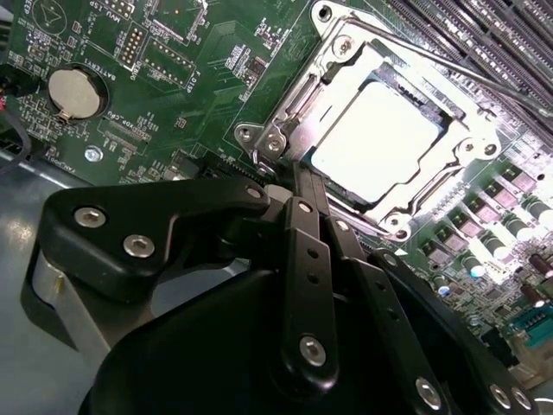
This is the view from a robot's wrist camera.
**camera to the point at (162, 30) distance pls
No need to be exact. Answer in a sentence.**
The point at (162, 30) has a depth from the camera of 13 cm.

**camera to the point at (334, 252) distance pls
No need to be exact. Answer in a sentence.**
The point at (334, 252) has a depth from the camera of 11 cm.

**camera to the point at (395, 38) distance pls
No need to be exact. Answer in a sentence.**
The point at (395, 38) has a depth from the camera of 13 cm.

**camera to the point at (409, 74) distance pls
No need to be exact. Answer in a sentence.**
The point at (409, 74) has a depth from the camera of 13 cm.

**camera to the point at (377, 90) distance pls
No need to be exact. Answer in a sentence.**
The point at (377, 90) has a depth from the camera of 13 cm.

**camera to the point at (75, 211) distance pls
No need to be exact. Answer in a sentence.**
The point at (75, 211) has a depth from the camera of 7 cm.

